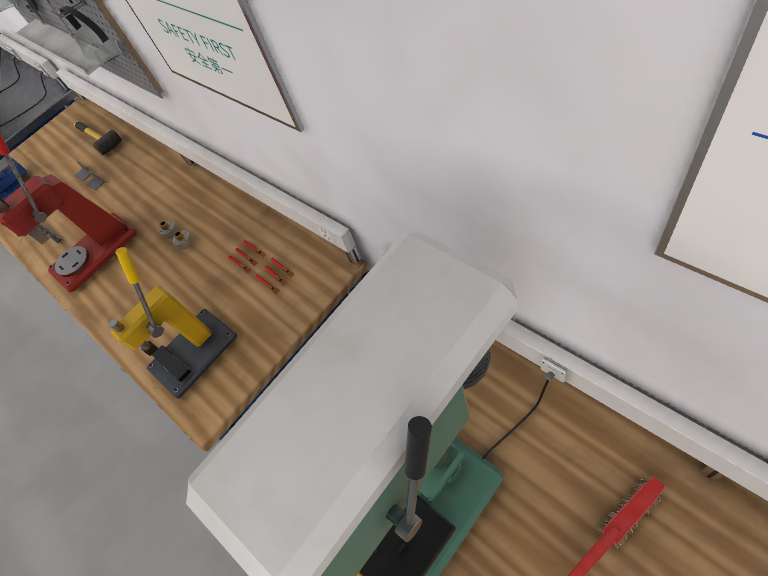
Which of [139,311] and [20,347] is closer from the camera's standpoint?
[139,311]

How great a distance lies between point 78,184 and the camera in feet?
6.79

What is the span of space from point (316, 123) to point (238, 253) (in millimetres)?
713

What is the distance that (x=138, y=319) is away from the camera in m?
1.29

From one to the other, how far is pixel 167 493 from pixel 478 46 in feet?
7.13

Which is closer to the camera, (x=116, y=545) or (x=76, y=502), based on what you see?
(x=116, y=545)

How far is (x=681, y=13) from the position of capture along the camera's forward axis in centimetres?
47.1

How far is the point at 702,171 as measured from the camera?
56.7 centimetres

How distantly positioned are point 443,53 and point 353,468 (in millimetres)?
549

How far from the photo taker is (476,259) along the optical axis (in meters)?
1.11

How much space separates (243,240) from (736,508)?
1492 mm

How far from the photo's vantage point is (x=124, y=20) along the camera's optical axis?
1385 mm

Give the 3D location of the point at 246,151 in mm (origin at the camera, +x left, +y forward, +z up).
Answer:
(414, 1553, 411)

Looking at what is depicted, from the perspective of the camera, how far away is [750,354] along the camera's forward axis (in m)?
0.77

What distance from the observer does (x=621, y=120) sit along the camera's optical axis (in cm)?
60.1

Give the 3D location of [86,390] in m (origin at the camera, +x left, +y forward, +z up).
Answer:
(1.458, 2.528, -0.502)

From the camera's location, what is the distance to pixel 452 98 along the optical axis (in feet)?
2.51

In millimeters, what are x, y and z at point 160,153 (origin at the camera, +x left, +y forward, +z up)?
(892, 2059, 537)

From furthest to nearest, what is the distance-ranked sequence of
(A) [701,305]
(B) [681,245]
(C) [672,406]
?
1. (C) [672,406]
2. (A) [701,305]
3. (B) [681,245]

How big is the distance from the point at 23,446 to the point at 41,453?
4.77 inches

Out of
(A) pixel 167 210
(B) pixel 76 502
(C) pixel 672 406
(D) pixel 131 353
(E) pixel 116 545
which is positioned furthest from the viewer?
(B) pixel 76 502

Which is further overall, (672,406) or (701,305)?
(672,406)

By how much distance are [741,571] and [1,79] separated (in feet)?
11.61
